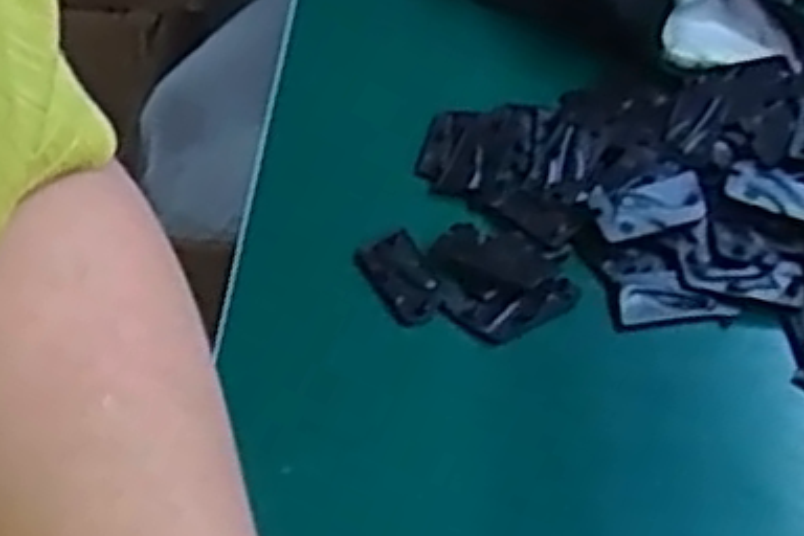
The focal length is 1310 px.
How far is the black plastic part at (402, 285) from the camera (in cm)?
37.1
